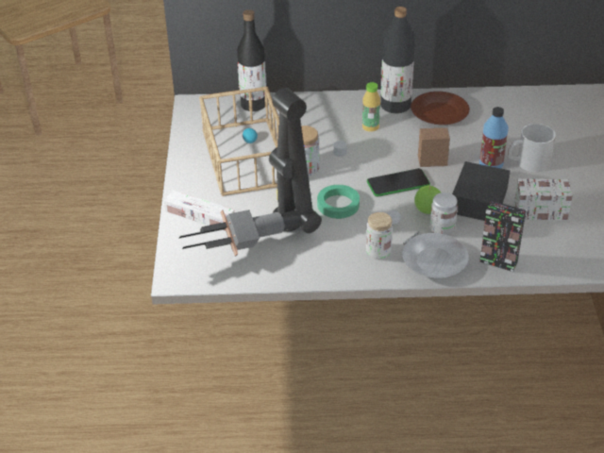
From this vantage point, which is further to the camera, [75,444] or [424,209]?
[75,444]

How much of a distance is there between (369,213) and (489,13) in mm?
755

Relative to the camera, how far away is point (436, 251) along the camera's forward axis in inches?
101.18

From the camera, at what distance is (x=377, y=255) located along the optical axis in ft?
8.351

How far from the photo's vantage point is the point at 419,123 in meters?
2.976

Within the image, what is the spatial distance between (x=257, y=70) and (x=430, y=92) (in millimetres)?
515

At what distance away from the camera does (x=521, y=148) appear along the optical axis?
2788mm

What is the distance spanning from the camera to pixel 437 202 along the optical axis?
2567 mm

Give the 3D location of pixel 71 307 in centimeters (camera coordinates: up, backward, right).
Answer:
(-27.6, -360.0, -78.9)

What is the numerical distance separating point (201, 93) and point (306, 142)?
57.3cm

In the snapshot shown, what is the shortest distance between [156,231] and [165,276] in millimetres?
1379

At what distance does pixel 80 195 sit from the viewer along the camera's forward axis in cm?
404.7

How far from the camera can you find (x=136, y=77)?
15.273 ft

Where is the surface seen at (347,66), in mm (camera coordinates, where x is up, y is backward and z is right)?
(473, -3118, 135)

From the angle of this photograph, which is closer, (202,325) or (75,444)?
(75,444)

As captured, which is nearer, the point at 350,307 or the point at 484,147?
the point at 484,147

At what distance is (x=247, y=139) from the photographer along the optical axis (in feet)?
9.482

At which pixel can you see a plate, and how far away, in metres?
(440,108), 3.022 metres
